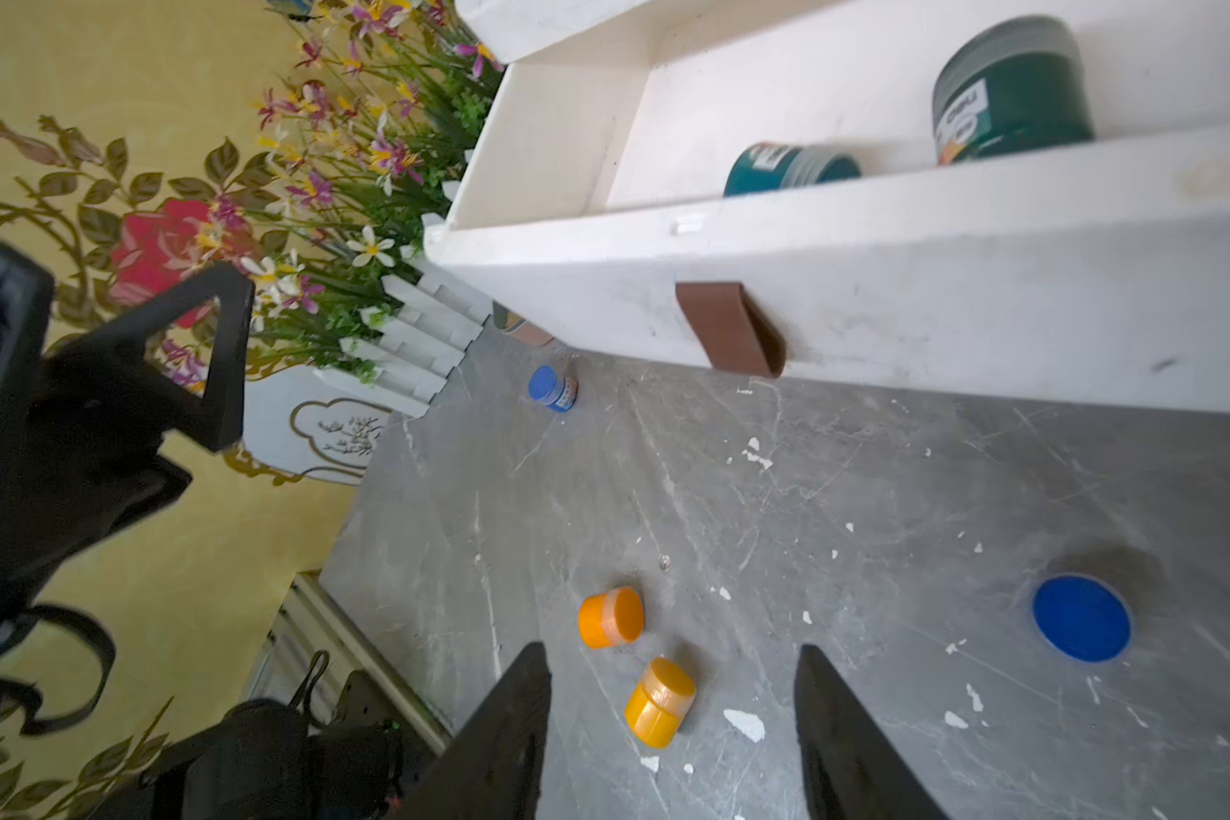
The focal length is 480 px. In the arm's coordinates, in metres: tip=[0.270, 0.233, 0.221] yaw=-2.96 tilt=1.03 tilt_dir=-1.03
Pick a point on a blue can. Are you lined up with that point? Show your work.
Blue can: at (1080, 618)
Spot straight below the gripper: (864, 663)
Error right in the picture: about 0.094 m
Error up in the picture: about 0.017 m
Picture right, in the arm's axes = (cos(yaw), sin(yaw)) = (cos(-2.96), sin(-2.96)) = (-0.984, -0.181)
Picture up, in the arm's axes = (-sin(yaw), cos(yaw)) = (0.181, -0.984)
Move = error right * picture right + error up * picture up = 0.094 * (-0.984, -0.181) + 0.017 * (0.181, -0.984) = (-0.089, -0.034) m
Goal = tip + move = (0.270, 0.233) + (-0.089, -0.034) = (0.181, 0.199) m
Length of the move = sqrt((-0.089)^2 + (-0.034)^2) = 0.095 m
Lined up (within 0.02 m)? 0.095 >= 0.02, so no
